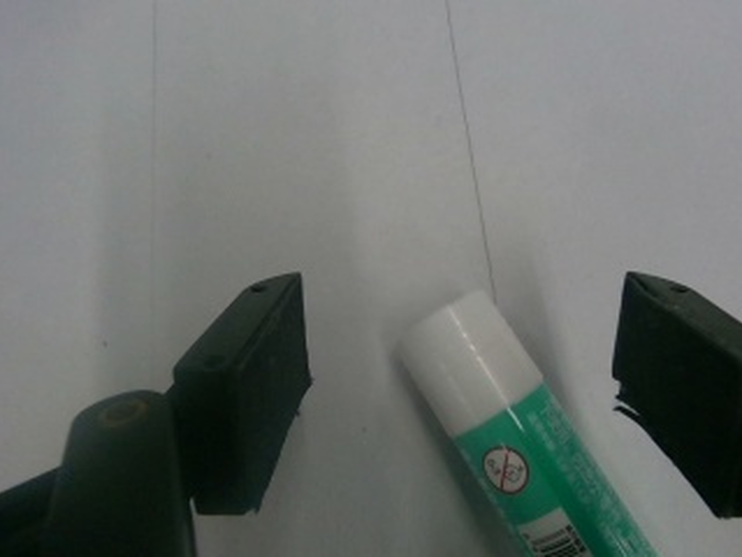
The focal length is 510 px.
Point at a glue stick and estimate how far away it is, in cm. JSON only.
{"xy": [476, 377], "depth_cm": 10.5}
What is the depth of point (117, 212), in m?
0.137
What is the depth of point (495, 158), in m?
0.145
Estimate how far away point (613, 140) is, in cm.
14.7
